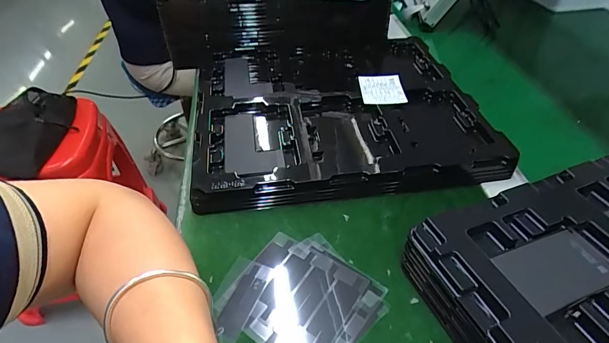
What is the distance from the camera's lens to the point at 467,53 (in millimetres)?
686

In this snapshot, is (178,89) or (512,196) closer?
(512,196)

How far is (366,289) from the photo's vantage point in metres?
0.30

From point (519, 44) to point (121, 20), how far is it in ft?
3.02

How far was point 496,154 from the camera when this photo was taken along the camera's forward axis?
37.1cm

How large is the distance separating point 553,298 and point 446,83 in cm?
29.1

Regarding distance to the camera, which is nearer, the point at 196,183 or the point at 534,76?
the point at 196,183

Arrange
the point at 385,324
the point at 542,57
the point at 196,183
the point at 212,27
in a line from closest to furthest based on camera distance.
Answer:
the point at 385,324 < the point at 196,183 < the point at 212,27 < the point at 542,57

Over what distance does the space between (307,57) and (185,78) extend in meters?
0.57

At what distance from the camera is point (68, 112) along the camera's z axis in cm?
91.0

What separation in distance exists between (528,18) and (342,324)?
0.80 m

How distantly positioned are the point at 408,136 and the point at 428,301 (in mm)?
178

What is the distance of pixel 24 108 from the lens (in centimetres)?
87.7

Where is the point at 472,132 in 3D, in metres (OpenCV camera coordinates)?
(0.183, -0.043, 0.413)

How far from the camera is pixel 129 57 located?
1014mm

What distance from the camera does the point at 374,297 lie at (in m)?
0.29

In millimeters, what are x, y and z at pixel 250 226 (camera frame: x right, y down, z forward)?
(-49, 50, 345)

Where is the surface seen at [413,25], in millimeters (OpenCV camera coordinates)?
(199, -267, 693)

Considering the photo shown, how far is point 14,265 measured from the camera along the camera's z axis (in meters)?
0.22

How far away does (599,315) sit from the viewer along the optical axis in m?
0.24

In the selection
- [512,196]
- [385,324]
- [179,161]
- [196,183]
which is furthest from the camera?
[179,161]

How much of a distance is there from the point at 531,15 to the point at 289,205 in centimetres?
73.0
